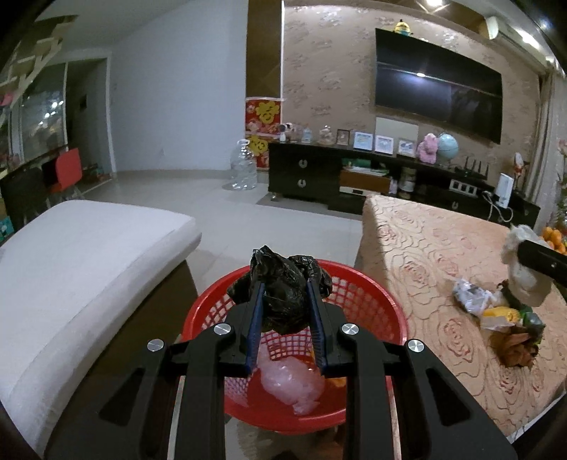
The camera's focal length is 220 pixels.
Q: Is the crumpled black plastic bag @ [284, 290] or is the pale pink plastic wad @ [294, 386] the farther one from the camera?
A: the pale pink plastic wad
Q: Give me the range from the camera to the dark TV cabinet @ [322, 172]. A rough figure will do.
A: approx. 1.4 meters
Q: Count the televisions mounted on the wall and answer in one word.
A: One
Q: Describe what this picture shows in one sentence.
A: A gripper holds a crumpled black plastic bag above a red basket in a room with a patterned surface on the right, a dark cabinet and a wall-mounted television.
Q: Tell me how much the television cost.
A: I can't tell the television's price from a photo.
